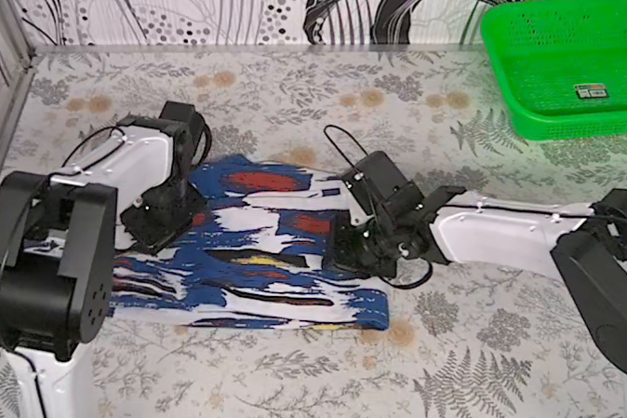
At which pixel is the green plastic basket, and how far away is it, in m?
(559, 74), 1.185 m
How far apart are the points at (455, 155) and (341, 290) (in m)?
0.303
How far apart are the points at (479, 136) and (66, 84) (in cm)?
71.5
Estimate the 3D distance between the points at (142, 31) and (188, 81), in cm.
14.3
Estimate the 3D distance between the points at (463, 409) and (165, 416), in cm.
36.9
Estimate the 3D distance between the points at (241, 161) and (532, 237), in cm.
56.5
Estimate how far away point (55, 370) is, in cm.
56.0
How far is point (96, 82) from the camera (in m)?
1.199
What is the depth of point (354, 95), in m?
1.170
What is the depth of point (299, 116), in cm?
114.2
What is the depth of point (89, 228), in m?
0.536
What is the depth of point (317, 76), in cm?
120.3
